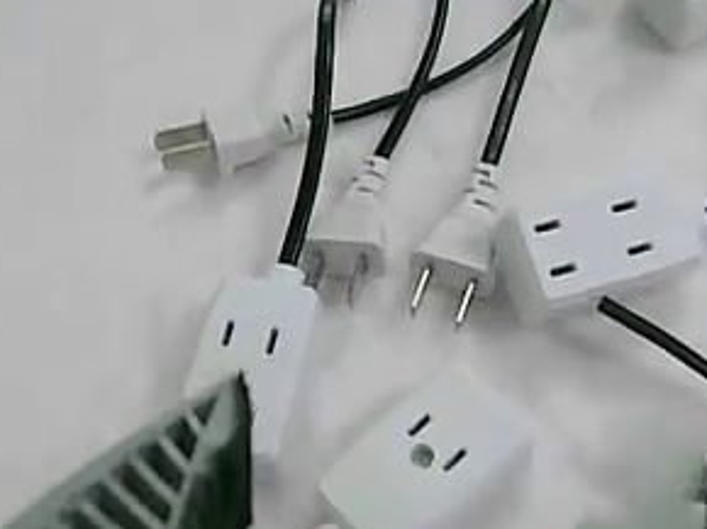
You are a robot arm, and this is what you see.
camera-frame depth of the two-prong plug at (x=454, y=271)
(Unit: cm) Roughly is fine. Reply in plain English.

The estimated depth of the two-prong plug at (x=454, y=271) from the camera is 30 cm.

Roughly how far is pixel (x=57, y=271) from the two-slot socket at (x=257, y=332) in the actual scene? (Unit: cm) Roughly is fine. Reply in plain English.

Between pixel (x=57, y=271) and the two-slot socket at (x=257, y=332), the distance is 7 cm.

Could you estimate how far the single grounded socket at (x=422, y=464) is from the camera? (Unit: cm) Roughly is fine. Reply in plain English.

The distance from the camera to the single grounded socket at (x=422, y=464) is 27 cm.

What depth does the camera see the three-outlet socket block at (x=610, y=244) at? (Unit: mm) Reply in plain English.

The depth of the three-outlet socket block at (x=610, y=244) is 284 mm.

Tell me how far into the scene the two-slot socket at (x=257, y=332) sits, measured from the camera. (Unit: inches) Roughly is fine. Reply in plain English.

From the lens, the two-slot socket at (x=257, y=332) is about 12 in away.

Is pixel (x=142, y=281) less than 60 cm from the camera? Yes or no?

yes

